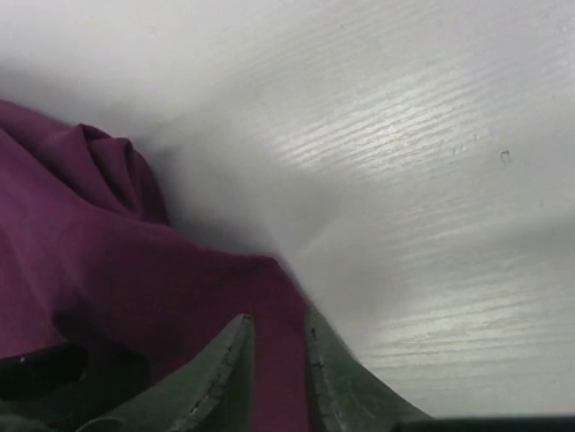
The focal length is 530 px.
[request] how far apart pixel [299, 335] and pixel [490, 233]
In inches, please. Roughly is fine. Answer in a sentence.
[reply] The segment joining pixel [299, 335] and pixel [490, 233] has a length of 4 inches.
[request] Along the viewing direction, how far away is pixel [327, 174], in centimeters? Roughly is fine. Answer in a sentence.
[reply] The depth of pixel [327, 174] is 23 centimeters.
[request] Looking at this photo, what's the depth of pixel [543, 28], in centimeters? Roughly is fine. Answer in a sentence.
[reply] From the lens, pixel [543, 28] is about 18 centimeters away.
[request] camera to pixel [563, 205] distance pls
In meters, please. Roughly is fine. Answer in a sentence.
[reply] From where the picture was taken, pixel [563, 205] is about 0.19 meters away.
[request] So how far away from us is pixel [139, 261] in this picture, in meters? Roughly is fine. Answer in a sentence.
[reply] The distance from the camera to pixel [139, 261] is 0.24 meters.
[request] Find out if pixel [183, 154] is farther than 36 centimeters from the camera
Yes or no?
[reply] no
